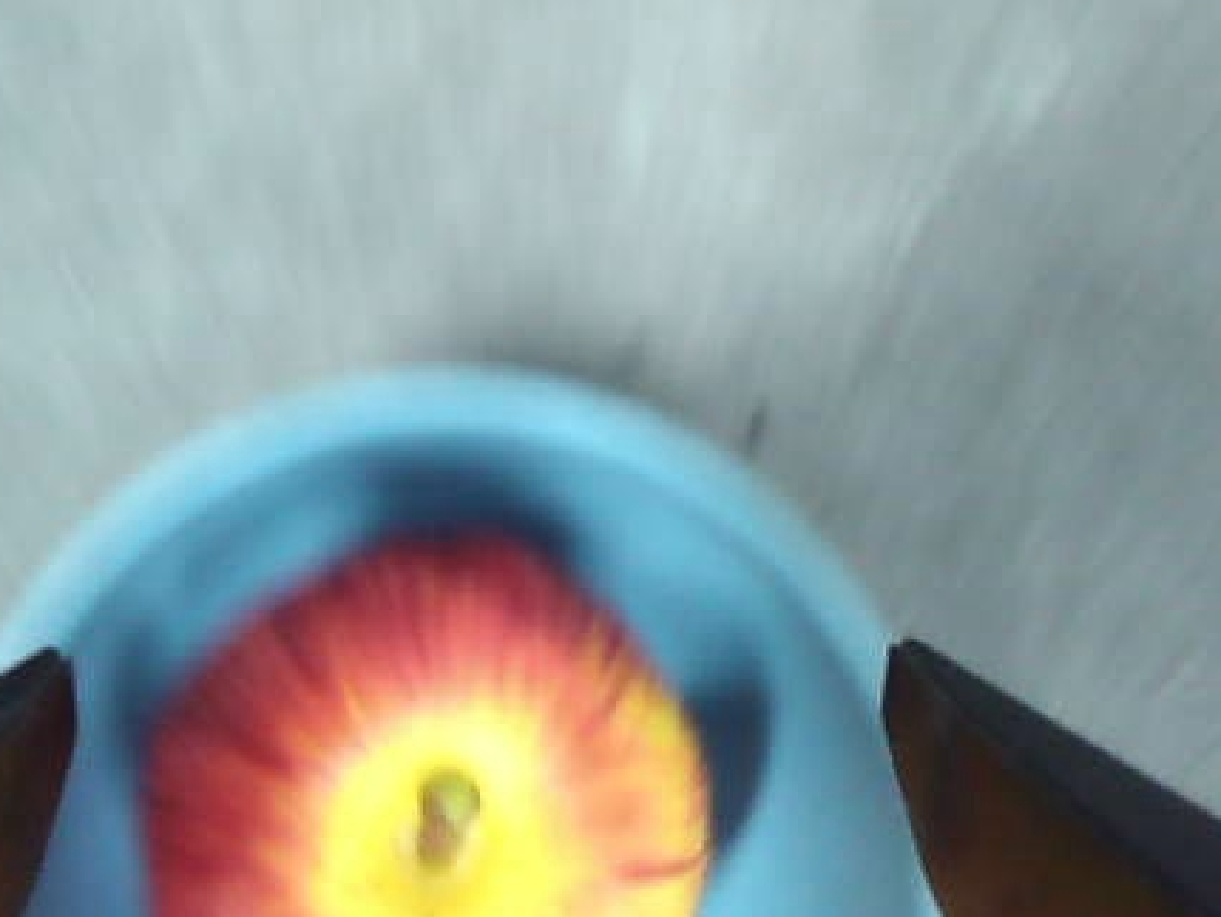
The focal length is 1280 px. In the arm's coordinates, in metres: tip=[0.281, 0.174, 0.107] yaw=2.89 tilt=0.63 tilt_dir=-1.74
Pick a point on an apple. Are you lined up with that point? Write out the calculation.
Apple: pixel (435, 841)
Going straight down, the gripper lands at: (498, 691)
Error right in the picture ≈ -0.007 m
Error up in the picture ≈ -0.016 m
Picture right, in the arm's axes = (cos(yaw), sin(yaw)) = (cos(2.89), sin(2.89)) = (-0.969, 0.249)
Picture up, in the arm's axes = (-sin(yaw), cos(yaw)) = (-0.249, -0.969)
Move = error right × picture right + error up × picture up = -0.007 × (-0.969, 0.249) + (-0.016) × (-0.249, -0.969) = (0.011, 0.014) m
Goal = tip + move = (0.281, 0.174) + (0.011, 0.014) = (0.292, 0.188) m
Length of the move = √(0.011² + 0.014²) = 0.018 m
Lined up (within 0.02 m)? 0.018 < 0.02, so yes
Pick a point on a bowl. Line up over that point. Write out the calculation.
Bowl: pixel (799, 696)
Going straight down, the gripper lands at: (498, 691)
Error right in the picture ≈ 0.039 m
Error up in the picture ≈ 0.001 m
Picture right, in the arm's axes = (cos(yaw), sin(yaw)) = (cos(2.89), sin(2.89)) = (-0.969, 0.249)
Picture up, in the arm's axes = (-sin(yaw), cos(yaw)) = (-0.249, -0.969)
Move = error right × picture right + error up × picture up = 0.039 × (-0.969, 0.249) + 0.001 × (-0.249, -0.969) = (-0.038, 0.009) m
Goal = tip + move = (0.281, 0.174) + (-0.038, 0.009) = (0.243, 0.183) m
Length of the move = √((-0.038)² + 0.009²) = 0.039 m
Lined up to begin with (within 0.02 m)? 0.039 ≥ 0.02, so no
